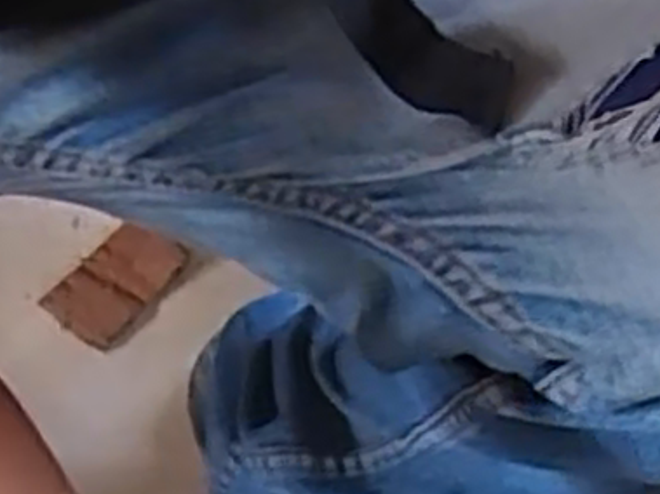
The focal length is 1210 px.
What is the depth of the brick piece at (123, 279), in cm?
74.1
